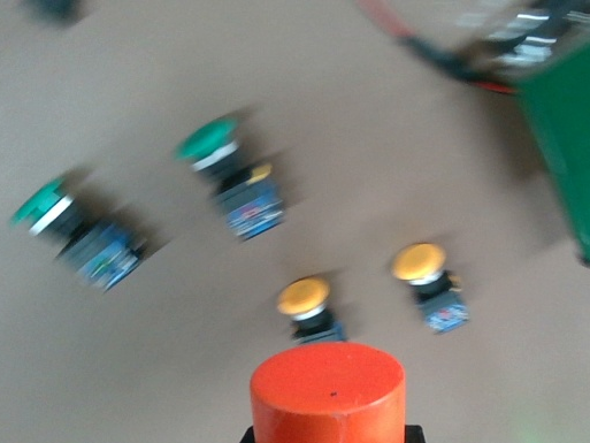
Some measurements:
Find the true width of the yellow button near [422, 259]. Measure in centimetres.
4.3 cm.
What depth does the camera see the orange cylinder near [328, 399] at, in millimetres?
116 mm.
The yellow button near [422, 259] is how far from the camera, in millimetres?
357 mm.
